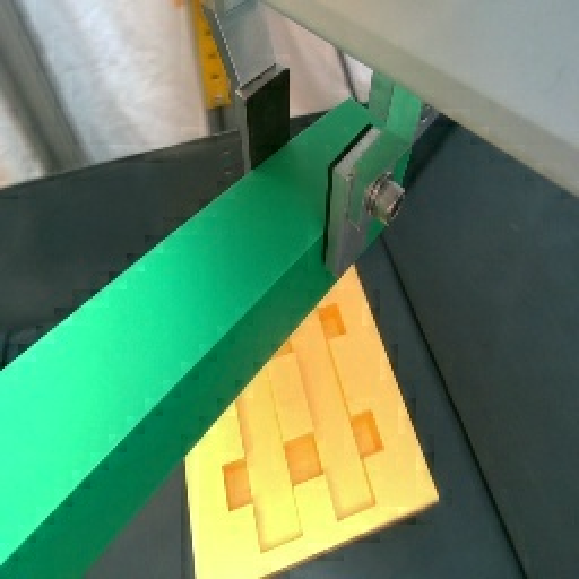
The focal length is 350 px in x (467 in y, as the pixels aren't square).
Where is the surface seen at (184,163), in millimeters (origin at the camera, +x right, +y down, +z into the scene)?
(-110, -105, 393)

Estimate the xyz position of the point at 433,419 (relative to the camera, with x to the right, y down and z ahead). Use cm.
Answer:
(17.8, 11.6, 41.6)

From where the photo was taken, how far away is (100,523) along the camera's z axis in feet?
0.348

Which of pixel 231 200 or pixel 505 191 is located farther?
pixel 505 191

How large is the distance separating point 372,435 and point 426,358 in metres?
0.129

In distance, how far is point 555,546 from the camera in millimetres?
330

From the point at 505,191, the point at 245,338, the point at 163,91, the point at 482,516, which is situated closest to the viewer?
the point at 245,338

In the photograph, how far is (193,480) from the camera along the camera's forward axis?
1.109 feet

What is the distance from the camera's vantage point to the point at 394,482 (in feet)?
1.104

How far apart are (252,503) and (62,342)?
27.1 cm

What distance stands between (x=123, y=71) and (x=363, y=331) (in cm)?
37.9

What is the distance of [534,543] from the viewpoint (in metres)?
0.341

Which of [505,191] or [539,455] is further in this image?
[505,191]

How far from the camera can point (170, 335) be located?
0.114m

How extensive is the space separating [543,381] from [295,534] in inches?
10.77

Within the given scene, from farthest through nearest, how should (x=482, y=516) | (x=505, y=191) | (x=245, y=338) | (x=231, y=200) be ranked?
(x=505, y=191) → (x=482, y=516) → (x=231, y=200) → (x=245, y=338)

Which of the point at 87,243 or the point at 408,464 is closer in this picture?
the point at 408,464

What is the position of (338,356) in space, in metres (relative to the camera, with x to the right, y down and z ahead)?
(0.061, 0.056, 0.392)

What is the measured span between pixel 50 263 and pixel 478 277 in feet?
1.674

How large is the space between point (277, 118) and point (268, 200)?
0.100ft

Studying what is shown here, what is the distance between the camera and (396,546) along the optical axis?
36.0 centimetres

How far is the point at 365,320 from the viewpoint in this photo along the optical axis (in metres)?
0.411

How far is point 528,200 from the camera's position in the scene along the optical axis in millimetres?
388
